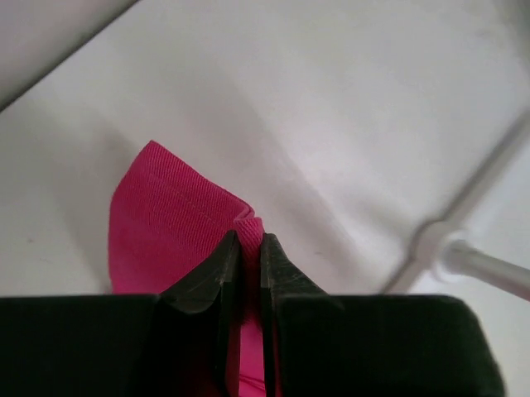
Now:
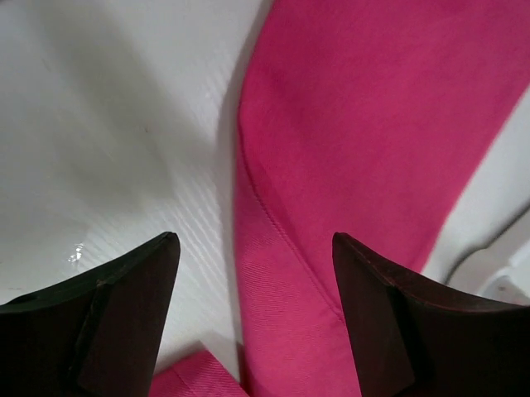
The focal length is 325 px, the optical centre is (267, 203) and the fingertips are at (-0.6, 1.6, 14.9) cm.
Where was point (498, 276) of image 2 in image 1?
[452, 240]
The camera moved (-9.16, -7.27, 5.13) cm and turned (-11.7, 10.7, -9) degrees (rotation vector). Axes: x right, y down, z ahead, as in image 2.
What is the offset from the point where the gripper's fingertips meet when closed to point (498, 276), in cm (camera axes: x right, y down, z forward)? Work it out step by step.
Match in image 1: (452, 240)
Lens distortion: small
Corrected for the turn = (452, 240) rotated by (11.7, -10.7, 9) degrees = (375, 195)
Shift in x = 375 − 498 = -123 px
Pixels from centre = 375 − 267 = 108 px
Depth = (focal length × move right − pixels from centre × move ahead) ÷ shift = (325 × (-9.16) − 108 × 5.13) ÷ (-123) = (-2977 − 554.04) ÷ (-123) = -3531.04 ÷ (-123) = 28.7 cm
Right of the camera ≈ 20.7 cm
Down from the camera ≈ 6.6 cm
Offset = (right, down, depth) − fingertips = (20.7, 6.6, 28.7) − (-0.6, 1.6, 14.9) = (21.3, 5.0, 13.8) cm
Would closing now pinch that exact spot? no
